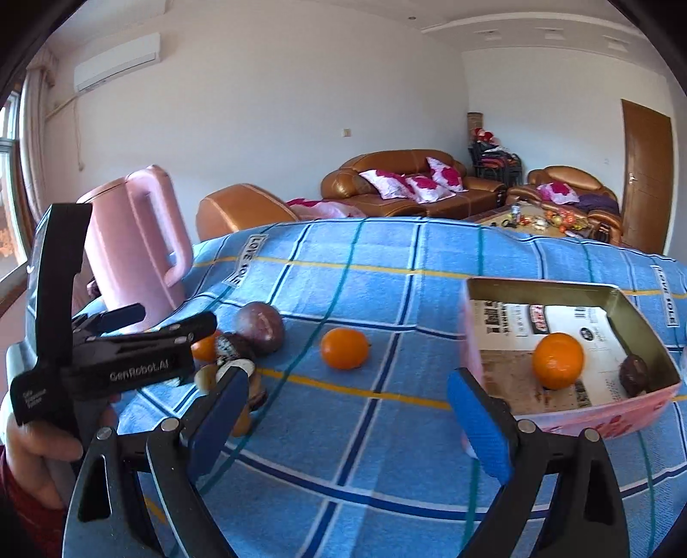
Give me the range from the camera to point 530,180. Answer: about 105.4 inches
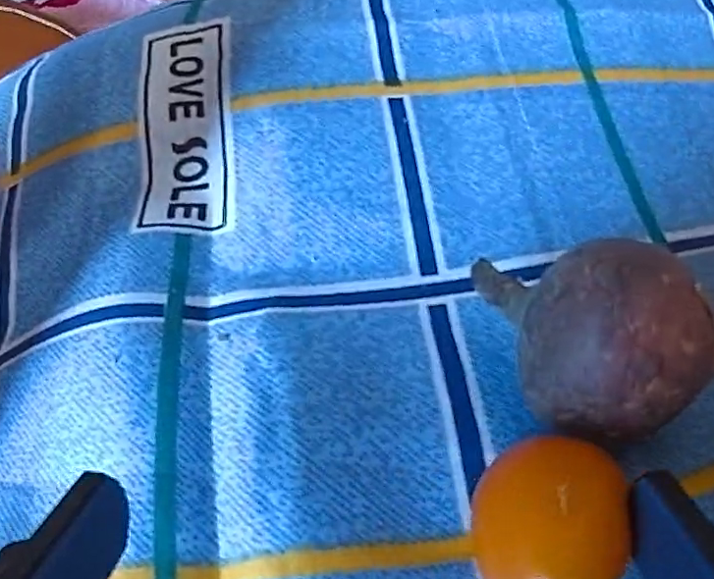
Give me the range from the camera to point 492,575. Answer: about 3.9 inches
